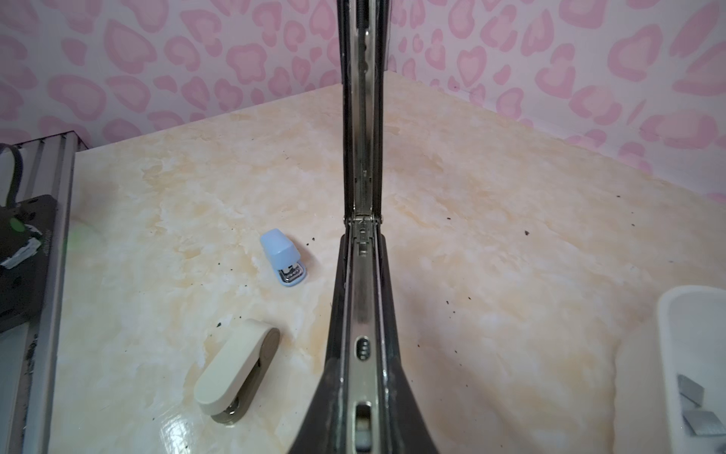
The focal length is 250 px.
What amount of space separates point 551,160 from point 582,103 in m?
0.134

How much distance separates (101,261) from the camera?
279 millimetres

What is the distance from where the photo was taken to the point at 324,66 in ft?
2.273

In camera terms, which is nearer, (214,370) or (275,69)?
(214,370)

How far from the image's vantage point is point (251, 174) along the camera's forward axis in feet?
1.267

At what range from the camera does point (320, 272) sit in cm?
26.9

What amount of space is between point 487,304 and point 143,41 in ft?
2.279

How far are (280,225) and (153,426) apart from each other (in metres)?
0.197

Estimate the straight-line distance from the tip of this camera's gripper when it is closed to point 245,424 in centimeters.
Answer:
14.7

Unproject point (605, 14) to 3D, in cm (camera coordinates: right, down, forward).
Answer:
(36.8, -30.1, 38.3)

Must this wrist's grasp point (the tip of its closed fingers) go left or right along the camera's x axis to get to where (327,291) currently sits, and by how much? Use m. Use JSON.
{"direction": "left", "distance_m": 0.032}

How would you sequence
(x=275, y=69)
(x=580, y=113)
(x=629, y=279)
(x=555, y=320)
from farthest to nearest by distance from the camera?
1. (x=275, y=69)
2. (x=580, y=113)
3. (x=629, y=279)
4. (x=555, y=320)

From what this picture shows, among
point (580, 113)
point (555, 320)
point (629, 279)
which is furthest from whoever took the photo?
point (580, 113)

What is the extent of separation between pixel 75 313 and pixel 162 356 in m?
0.108

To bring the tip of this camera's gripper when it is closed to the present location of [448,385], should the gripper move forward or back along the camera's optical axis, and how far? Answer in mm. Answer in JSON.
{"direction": "forward", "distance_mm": 102}

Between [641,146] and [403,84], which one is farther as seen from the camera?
[403,84]

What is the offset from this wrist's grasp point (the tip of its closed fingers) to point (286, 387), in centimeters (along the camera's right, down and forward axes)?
(-5.7, 6.7, 10.4)

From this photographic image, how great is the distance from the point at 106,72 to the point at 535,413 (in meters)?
0.767

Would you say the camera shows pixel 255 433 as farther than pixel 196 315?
No

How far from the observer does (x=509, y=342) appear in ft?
0.716

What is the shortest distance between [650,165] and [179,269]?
68.3 cm

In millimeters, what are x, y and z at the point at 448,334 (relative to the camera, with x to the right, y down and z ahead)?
(77, 88, 224)

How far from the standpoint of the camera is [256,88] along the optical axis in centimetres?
62.4

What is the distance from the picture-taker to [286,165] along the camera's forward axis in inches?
15.86

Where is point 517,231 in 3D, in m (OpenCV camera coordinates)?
(0.189, 0.005, 0.306)

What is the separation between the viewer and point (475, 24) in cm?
53.0

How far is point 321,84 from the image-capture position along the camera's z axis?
715 mm
